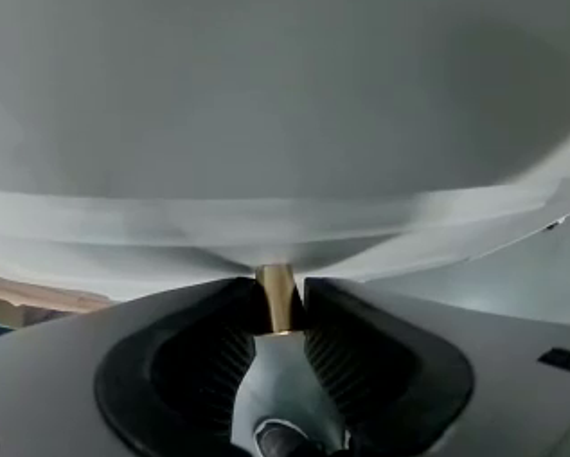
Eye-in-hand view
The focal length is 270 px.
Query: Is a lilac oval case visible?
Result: No.
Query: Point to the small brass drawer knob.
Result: (276, 294)
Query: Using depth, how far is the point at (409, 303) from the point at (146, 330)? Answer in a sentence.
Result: In the real scene, the point at (409, 303) and the point at (146, 330) are separated by 8.0 cm, point to point.
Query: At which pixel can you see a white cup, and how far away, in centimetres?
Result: I can't see the white cup here.
